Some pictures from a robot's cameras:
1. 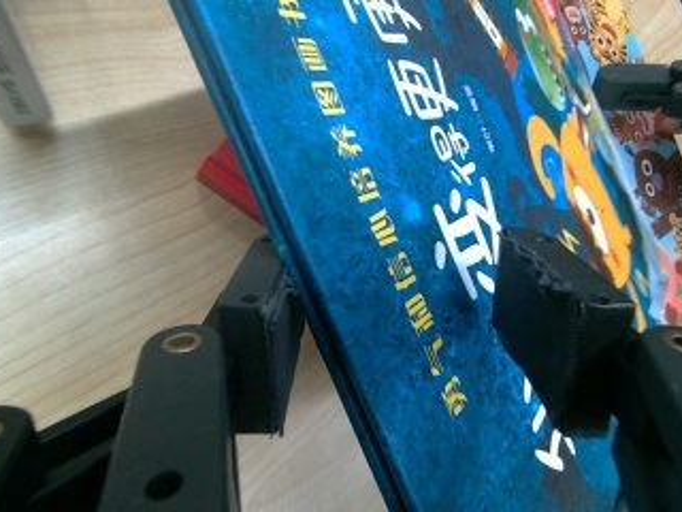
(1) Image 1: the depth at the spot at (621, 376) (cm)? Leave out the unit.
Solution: 7.3
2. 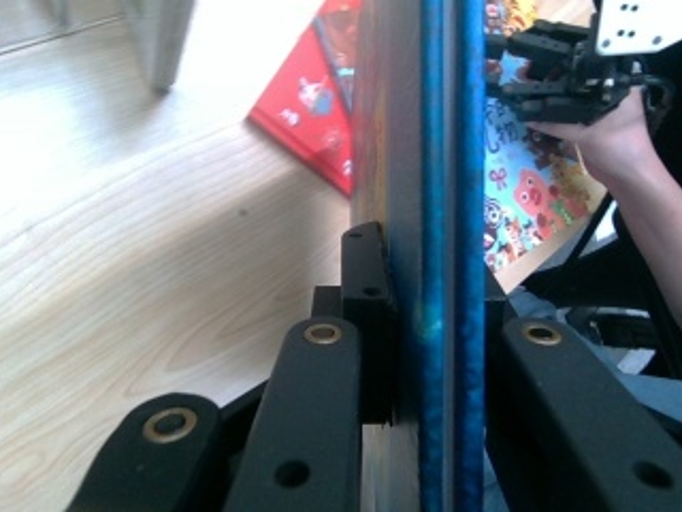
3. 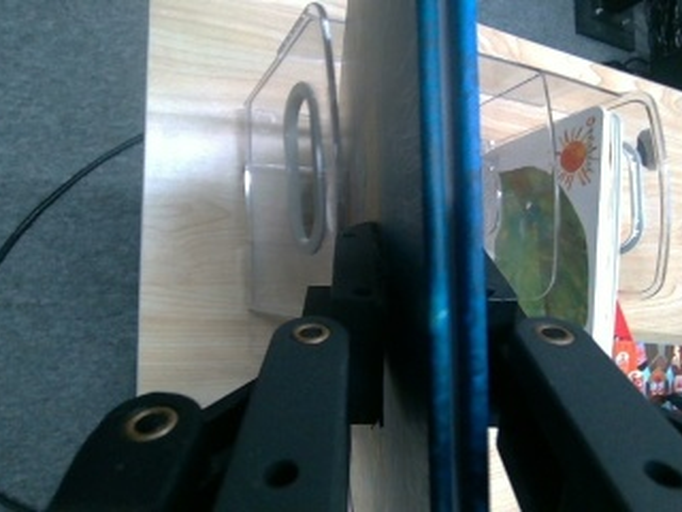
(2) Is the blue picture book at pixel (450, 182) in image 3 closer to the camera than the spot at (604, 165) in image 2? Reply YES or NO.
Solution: YES.
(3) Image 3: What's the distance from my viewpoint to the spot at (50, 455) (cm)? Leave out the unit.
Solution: 80.5
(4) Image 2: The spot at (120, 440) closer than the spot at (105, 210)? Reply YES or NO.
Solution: YES.
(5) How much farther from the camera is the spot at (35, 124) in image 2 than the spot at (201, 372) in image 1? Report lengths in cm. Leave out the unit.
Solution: 21.8
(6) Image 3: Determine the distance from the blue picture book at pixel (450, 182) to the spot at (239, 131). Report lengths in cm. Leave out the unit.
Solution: 28.4
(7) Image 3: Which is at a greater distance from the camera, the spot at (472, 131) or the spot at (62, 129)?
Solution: spot at (62, 129)
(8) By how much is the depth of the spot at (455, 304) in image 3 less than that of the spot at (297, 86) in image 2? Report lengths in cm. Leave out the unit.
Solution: 28.7
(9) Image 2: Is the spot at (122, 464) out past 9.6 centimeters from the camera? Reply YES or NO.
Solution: NO.
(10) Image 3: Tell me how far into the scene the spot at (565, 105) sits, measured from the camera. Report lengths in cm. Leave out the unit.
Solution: 32.9
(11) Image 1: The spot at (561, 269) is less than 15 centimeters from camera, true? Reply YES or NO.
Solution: YES.
